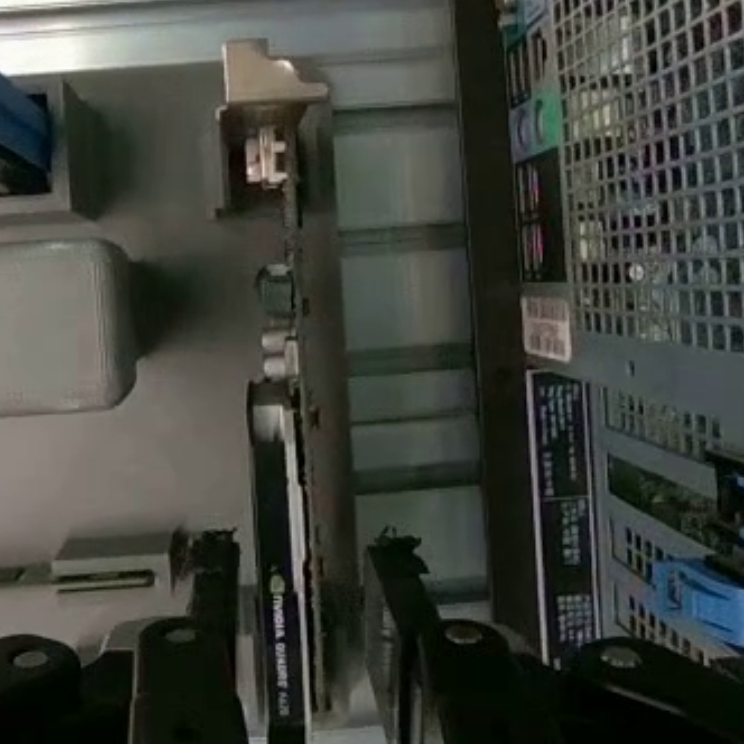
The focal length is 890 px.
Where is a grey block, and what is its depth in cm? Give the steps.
Pixel: (41, 319)
Opposite edges: (37, 242), (47, 412)
Size in pixels = sqrt((47 - 37)^2 + (412 - 242)^2) = 170 px
Real size ≈ 2.8 cm
Depth = focal length * real size / size in pixels = 890 * 2.8 / 170 = 14.7 cm
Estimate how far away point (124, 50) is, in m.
0.29
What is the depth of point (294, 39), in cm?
28.8
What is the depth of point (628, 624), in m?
0.26
